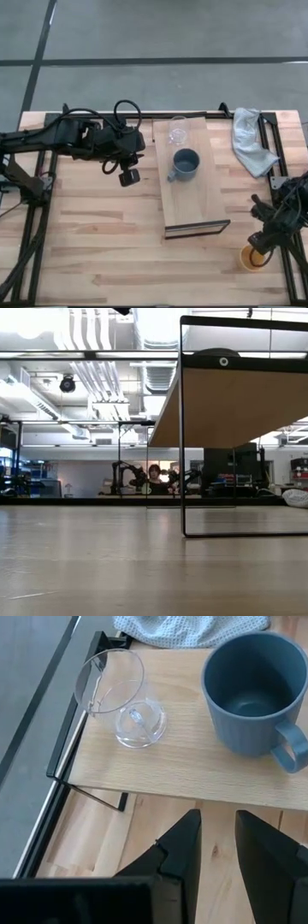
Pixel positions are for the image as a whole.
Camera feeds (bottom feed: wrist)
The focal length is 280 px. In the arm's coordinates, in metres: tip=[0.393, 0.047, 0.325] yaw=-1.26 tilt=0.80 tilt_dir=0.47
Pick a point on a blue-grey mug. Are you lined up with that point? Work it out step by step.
Blue-grey mug: at (254, 693)
Spot straight below the gripper: (235, 868)
Offset right in the picture ≈ 0.033 m
Offset up in the picture ≈ 0.174 m
Picture right, in the arm's axes = (cos(yaw), sin(yaw)) = (cos(-1.26), sin(-1.26)) = (0.306, -0.952)
Picture up, in the arm's axes = (-sin(yaw), cos(yaw)) = (0.952, 0.306)
Move = offset right × picture right + offset up × picture up = 0.033 × (0.306, -0.952) + 0.174 × (0.952, 0.306) = (0.176, 0.022) m
Goal = tip + move = (0.393, 0.047) + (0.176, 0.022) = (0.569, 0.069) m
Length of the move = √(0.176² + 0.022²) = 0.177 m
Lined up (within 0.02 m)? 0.177 ≥ 0.02, so no
